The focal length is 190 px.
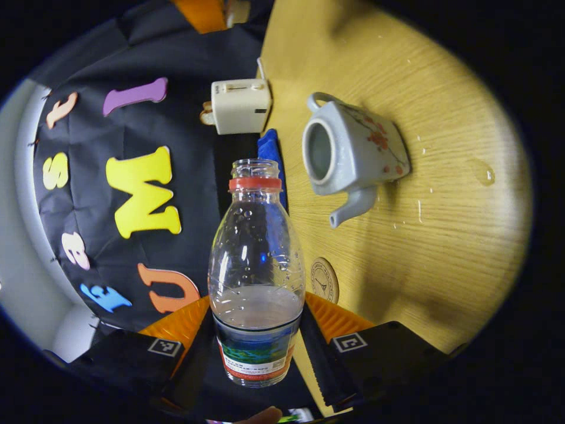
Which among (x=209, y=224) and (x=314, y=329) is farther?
(x=209, y=224)

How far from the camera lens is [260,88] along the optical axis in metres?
0.328

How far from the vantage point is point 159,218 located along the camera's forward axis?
50.7 cm

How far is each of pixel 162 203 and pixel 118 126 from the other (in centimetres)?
40.1

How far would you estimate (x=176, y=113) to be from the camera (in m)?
0.453

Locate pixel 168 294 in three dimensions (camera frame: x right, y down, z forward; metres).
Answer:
(-0.433, 0.369, 0.560)

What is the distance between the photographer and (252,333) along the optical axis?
0.081 metres

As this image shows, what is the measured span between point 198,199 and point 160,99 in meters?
0.434

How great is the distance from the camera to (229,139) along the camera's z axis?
0.513 meters

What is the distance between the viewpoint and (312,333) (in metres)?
0.083

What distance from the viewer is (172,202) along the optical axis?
51.0 cm

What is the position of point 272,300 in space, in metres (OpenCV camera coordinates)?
(-0.004, 0.053, 0.088)

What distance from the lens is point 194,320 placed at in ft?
0.267

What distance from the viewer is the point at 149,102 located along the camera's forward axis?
1.350 feet

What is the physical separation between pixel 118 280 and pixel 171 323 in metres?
0.825

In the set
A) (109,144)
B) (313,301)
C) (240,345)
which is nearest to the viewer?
(240,345)

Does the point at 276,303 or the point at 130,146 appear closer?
the point at 276,303

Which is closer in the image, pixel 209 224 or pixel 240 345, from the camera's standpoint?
pixel 240 345

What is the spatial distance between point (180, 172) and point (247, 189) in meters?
0.513

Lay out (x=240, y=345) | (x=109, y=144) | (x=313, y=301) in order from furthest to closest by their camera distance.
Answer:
(x=109, y=144)
(x=313, y=301)
(x=240, y=345)

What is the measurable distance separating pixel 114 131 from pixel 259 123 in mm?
556

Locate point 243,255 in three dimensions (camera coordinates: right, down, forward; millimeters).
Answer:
(-19, 25, 88)

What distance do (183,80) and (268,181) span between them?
68.9 cm
